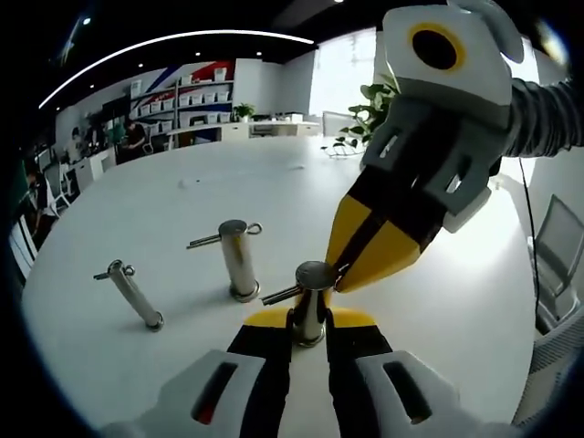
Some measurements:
Is the separation between the surface at 305,229 and the camera under 300 mm? Answer yes or no.
=> yes
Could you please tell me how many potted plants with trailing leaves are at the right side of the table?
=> There is one leafy plant there.
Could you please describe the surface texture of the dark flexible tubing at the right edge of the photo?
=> Ribbed, with wrinkled folds
What depth would a depth sensor at the camera report for the surface at 215,282 in millimetres? A rough figure will do.
=> 154 mm, roughly.
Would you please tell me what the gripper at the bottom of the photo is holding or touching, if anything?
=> It is holding an upright metal pin between its yellow-tipped fingers.
Give me the depth of the white tabletop @ 182,182. Give it in millimetres. A rough figure will do.
=> About 351 mm.
